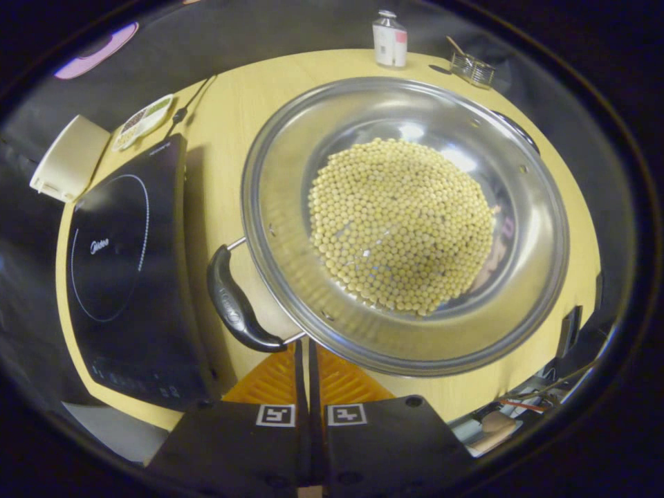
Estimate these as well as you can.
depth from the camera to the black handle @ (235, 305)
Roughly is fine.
It's about 0.13 m away.
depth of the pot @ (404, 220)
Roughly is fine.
It's about 0.20 m away.
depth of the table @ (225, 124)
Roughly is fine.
It's about 0.25 m away.
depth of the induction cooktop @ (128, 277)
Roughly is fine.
It's about 0.15 m away.
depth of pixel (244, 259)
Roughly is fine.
It's about 0.20 m away.
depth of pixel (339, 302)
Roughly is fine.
It's about 0.17 m away.
